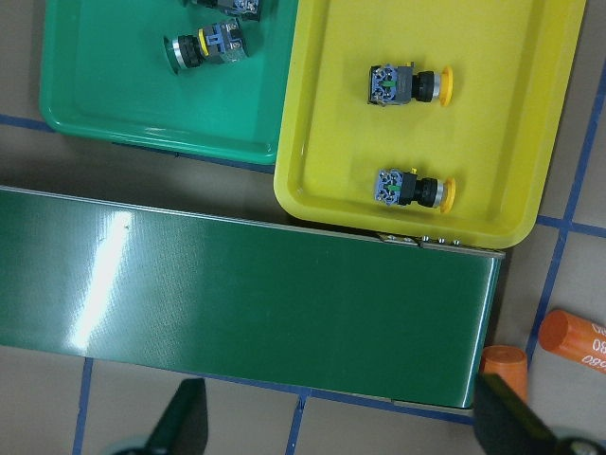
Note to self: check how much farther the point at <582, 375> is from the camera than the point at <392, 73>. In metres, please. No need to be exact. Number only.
0.08
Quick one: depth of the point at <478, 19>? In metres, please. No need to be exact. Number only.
0.44
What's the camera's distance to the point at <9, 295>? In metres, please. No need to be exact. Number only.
0.41
